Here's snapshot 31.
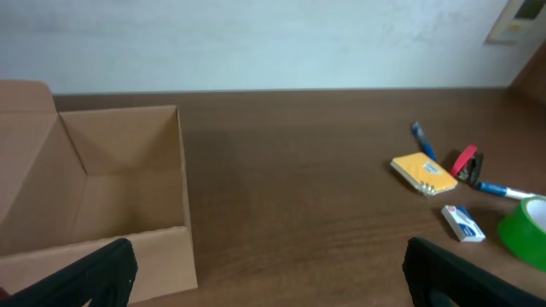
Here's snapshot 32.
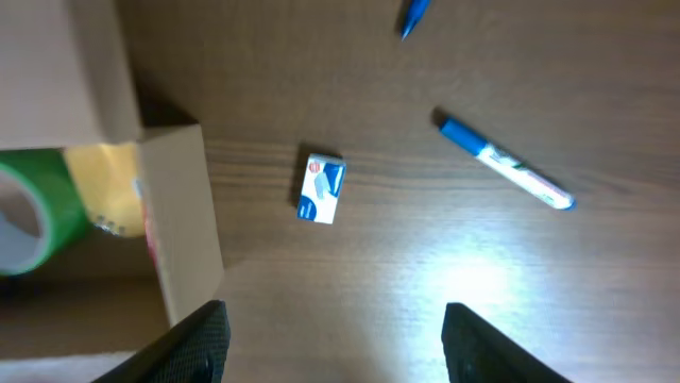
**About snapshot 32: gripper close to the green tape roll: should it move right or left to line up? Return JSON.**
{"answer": "left"}

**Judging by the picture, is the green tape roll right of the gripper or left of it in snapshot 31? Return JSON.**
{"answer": "right"}

